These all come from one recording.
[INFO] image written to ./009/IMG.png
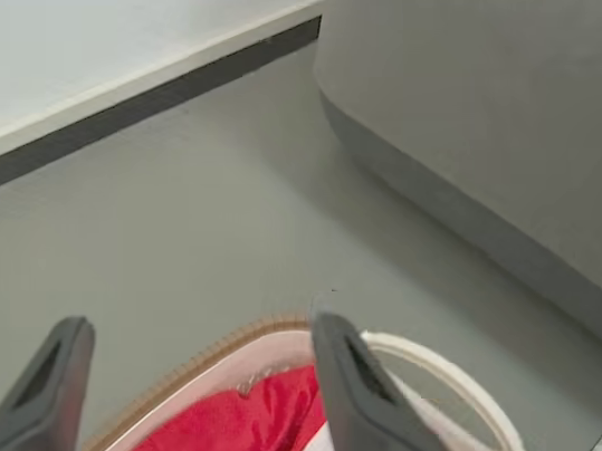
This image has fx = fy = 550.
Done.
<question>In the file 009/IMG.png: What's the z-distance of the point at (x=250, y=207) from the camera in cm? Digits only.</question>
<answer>64.0</answer>
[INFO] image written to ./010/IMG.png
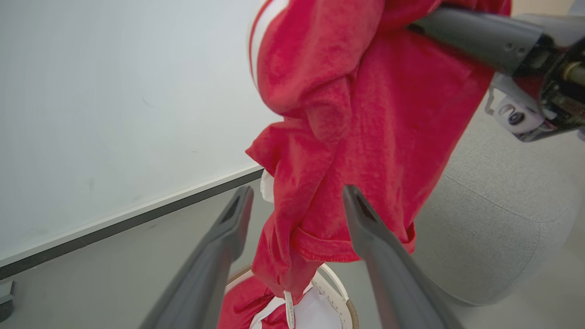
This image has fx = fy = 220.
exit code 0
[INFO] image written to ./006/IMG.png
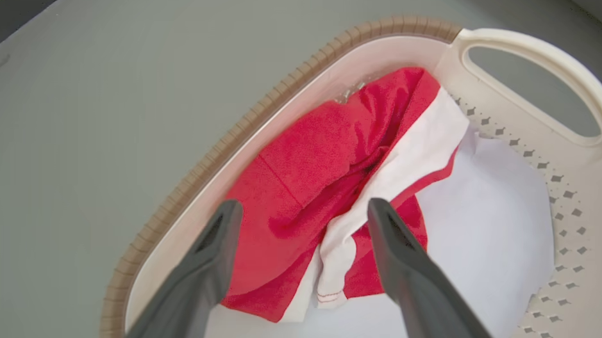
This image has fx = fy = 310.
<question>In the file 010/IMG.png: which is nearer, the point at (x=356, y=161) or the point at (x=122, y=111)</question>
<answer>point at (x=356, y=161)</answer>
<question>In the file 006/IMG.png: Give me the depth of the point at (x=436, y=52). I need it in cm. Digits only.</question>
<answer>22.0</answer>
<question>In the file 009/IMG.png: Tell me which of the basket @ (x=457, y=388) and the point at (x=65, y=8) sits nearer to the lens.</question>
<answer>basket @ (x=457, y=388)</answer>
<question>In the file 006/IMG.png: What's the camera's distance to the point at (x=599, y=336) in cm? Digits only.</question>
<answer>14.7</answer>
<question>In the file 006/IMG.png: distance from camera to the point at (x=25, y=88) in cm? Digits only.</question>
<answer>38.2</answer>
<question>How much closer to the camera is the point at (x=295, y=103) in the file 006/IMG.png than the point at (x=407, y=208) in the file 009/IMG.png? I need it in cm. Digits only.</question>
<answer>45.4</answer>
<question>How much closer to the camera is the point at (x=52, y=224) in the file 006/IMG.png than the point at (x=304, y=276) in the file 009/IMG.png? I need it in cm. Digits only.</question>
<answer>25.3</answer>
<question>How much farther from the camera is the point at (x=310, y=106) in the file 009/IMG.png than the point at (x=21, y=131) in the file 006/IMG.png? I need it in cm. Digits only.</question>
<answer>41.3</answer>
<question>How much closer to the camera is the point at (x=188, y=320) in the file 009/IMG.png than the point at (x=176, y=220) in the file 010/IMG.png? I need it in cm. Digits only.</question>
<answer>20.8</answer>
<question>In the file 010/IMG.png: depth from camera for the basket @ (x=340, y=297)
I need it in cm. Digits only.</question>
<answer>42.5</answer>
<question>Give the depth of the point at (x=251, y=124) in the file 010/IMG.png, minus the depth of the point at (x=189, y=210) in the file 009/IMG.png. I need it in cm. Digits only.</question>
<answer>13.4</answer>
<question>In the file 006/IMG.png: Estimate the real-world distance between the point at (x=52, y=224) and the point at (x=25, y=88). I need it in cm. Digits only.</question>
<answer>18.7</answer>
